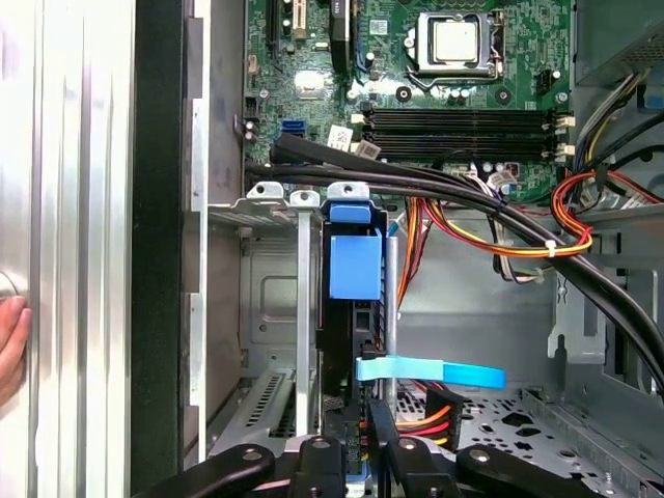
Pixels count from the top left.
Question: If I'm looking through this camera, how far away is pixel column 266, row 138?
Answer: Approx. 31.3 cm

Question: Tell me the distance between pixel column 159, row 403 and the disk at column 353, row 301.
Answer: Approx. 8.6 cm

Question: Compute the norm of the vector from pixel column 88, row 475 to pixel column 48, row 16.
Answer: Approx. 38.1 cm

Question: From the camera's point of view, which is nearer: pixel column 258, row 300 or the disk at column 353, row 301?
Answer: The disk at column 353, row 301

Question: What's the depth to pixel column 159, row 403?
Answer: Approx. 15.5 cm

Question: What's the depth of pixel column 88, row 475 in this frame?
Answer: Approx. 33.8 cm

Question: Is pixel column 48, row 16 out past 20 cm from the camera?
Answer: Yep

